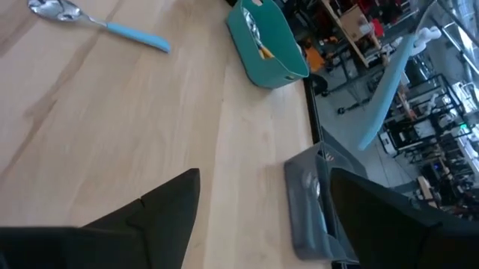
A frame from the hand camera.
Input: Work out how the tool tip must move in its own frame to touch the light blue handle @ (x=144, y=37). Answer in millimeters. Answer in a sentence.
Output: In the end effector's own frame, reaching the light blue handle @ (x=144, y=37) takes a move of 138 millimeters left, 64 millimeters up and 243 millimeters forward.
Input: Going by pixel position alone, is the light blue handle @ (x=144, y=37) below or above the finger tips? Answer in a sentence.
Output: In the image, the light blue handle @ (x=144, y=37) is above the finger tips.
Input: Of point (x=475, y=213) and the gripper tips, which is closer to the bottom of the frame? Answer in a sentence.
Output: Point (x=475, y=213) is closer to the bottom edge than the gripper tips.
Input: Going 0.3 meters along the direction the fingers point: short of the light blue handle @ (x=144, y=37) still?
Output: No
